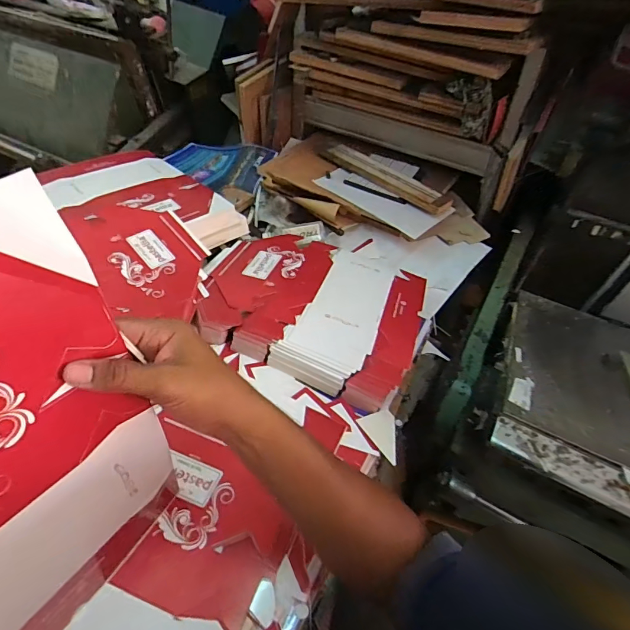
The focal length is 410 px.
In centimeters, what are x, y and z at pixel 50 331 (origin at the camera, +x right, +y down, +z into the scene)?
(-16.6, 1.0, 25.6)

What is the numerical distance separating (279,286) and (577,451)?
1.636 ft

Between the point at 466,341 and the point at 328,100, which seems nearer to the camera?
the point at 466,341

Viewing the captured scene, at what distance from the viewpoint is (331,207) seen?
887 mm

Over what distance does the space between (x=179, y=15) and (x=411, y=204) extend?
0.986 m

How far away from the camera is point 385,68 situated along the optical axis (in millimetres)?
930

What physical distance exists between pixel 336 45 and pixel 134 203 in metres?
0.582

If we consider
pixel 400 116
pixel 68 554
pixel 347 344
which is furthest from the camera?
pixel 400 116

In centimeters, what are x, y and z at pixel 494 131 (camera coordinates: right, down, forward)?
(40.9, -41.9, 93.2)

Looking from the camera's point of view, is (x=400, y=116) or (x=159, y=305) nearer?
(x=159, y=305)

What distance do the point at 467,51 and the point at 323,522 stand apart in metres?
0.870

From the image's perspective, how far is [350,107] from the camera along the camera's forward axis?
1100 mm

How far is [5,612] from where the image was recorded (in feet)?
1.049

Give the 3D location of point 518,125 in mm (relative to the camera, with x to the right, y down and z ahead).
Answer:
(462, -431, 930)

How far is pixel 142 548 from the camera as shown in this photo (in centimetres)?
43.8

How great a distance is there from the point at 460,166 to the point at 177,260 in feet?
2.437

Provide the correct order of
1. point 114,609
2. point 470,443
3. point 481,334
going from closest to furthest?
1. point 114,609
2. point 470,443
3. point 481,334

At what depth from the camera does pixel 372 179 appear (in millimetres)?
1002

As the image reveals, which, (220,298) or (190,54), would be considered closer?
(220,298)

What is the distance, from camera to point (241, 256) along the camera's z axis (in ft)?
2.604

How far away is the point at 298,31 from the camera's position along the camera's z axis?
3.448ft

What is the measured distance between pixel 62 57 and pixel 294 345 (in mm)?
1219

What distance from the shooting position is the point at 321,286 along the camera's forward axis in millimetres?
740
